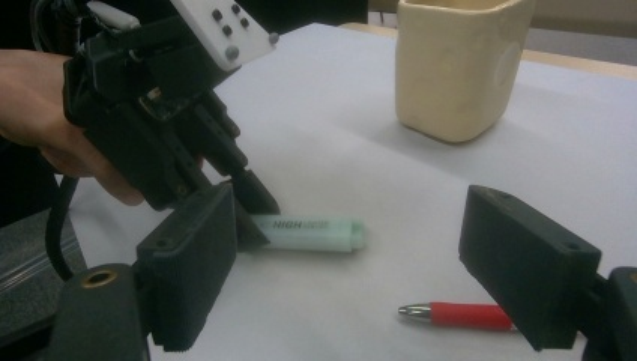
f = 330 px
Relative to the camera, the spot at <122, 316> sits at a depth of 5.1 cm.
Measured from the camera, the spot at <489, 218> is 8.6 cm away.
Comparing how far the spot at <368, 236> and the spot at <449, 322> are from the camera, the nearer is the spot at <449, 322>.
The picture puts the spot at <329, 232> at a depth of 20.4 cm.
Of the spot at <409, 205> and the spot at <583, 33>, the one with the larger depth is the spot at <583, 33>.
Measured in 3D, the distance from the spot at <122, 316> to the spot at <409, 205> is 21.5 cm.
